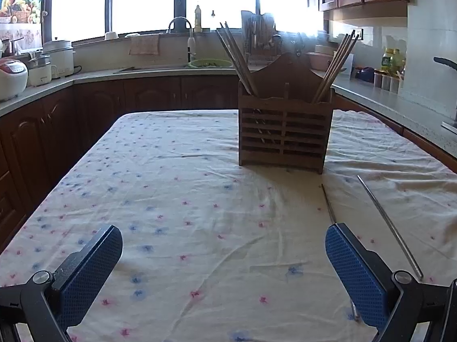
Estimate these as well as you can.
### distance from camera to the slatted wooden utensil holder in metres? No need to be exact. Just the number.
0.4

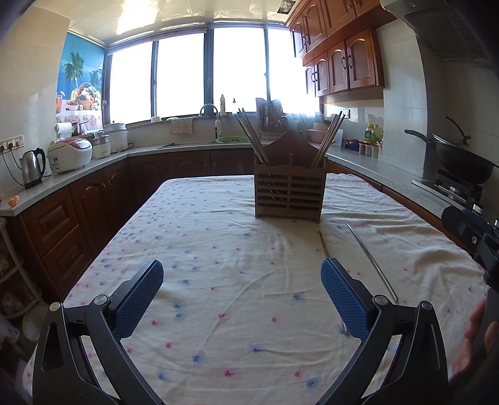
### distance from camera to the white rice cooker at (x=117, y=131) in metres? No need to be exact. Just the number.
1.5

